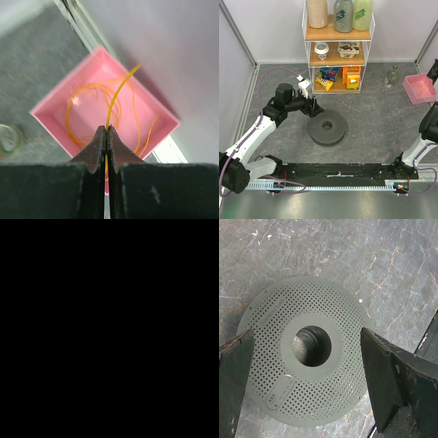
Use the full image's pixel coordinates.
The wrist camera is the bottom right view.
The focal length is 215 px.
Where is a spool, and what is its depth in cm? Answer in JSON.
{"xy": [306, 389], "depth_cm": 27.1}
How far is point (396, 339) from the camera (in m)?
0.413
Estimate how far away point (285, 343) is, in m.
0.276
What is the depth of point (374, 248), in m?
0.446
